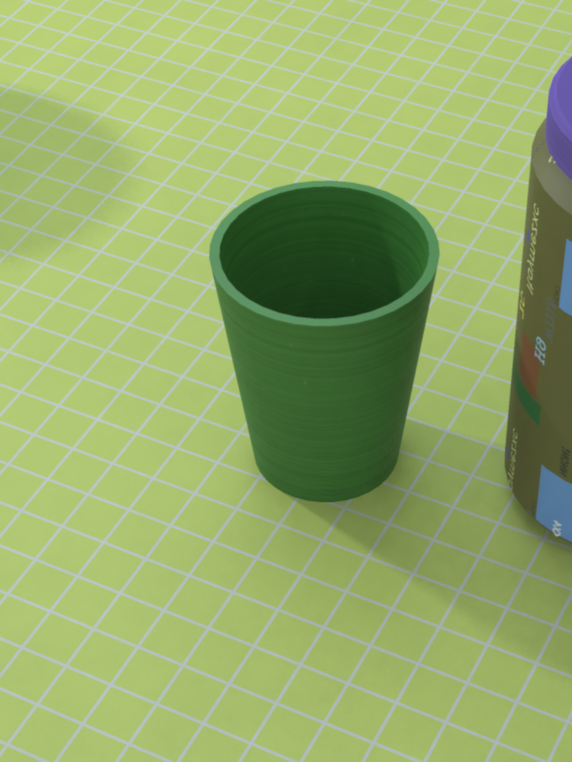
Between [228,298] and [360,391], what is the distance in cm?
4.8

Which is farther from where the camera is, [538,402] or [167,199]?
[167,199]

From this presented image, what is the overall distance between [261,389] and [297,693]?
3.53 inches

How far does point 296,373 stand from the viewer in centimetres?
50.4

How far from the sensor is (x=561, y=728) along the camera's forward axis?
0.486m

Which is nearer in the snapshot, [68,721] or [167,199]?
[68,721]

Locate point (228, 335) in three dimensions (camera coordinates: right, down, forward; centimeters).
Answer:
(-1.7, -1.4, 51.9)

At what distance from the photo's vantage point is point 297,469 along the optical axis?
0.540m

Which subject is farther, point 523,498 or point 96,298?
point 96,298

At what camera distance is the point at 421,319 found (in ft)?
1.671

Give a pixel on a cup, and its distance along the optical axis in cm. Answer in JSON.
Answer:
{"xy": [325, 368], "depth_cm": 50.0}

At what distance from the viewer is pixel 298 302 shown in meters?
0.556

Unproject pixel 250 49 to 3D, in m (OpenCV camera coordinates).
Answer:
(-0.015, -0.140, 0.741)

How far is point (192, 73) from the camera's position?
2.391 ft

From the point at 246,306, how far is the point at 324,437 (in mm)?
55

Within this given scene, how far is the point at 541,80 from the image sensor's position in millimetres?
719

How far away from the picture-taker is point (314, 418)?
518 mm

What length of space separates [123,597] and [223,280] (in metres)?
0.101
